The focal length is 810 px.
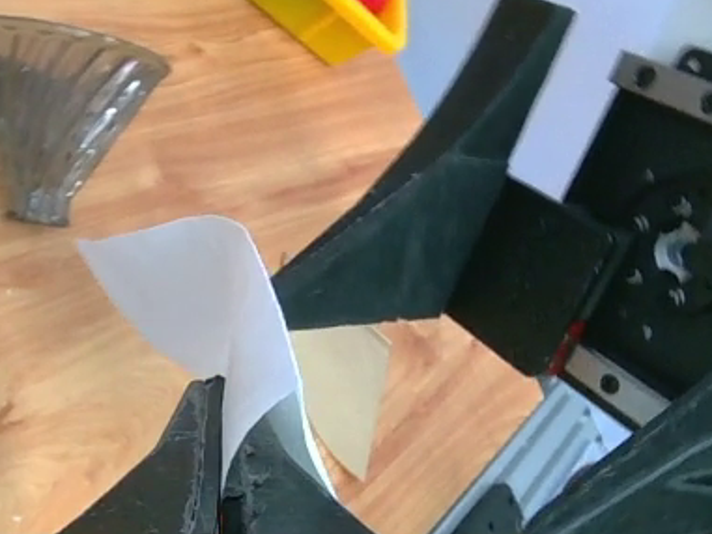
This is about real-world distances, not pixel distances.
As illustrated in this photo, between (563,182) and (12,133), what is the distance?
1.785ft

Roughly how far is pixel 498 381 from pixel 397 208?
511 millimetres

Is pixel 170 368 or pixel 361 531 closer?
pixel 361 531

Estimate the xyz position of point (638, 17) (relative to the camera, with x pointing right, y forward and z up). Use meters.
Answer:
(0.229, 0.719, 0.205)

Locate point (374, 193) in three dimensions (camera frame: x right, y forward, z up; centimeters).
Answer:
(0.4, 23.0, 2.0)

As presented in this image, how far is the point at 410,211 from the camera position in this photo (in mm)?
233

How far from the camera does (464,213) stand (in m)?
0.25

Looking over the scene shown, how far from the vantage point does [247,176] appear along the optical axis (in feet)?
1.76

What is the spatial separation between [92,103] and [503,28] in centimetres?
19.8

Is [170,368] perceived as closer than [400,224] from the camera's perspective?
No

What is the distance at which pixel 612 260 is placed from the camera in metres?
0.24

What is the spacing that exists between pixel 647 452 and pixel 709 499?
31 millimetres

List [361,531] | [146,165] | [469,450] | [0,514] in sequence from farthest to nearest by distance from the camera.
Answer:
1. [469,450]
2. [146,165]
3. [0,514]
4. [361,531]

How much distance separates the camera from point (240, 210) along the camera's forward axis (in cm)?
52.2

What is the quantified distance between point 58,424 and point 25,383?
0.03m

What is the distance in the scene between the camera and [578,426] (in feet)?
2.63

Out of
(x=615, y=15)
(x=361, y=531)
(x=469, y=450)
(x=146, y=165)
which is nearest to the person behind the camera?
(x=361, y=531)

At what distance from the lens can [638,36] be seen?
72.3 cm

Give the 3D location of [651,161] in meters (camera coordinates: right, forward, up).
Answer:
(0.080, 0.241, 0.029)

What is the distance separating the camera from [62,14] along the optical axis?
45.3cm

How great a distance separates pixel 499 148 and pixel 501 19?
0.121 feet

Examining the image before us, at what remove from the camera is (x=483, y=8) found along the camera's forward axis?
77.5 cm

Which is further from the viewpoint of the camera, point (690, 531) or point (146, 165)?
point (146, 165)
